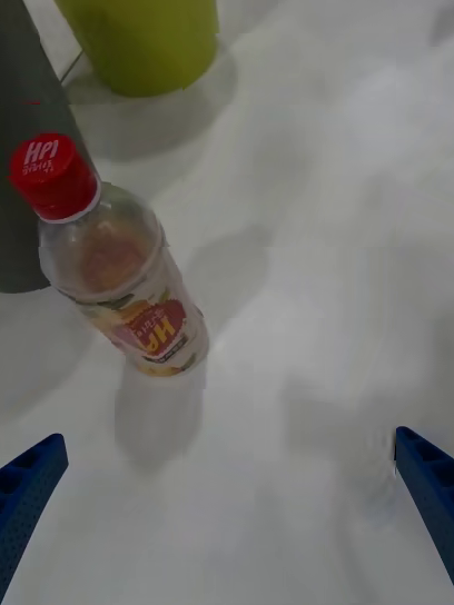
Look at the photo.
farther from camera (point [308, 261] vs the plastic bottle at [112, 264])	point [308, 261]
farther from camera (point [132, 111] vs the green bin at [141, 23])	point [132, 111]
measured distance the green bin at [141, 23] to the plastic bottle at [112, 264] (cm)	33.5
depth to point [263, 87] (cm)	49.6
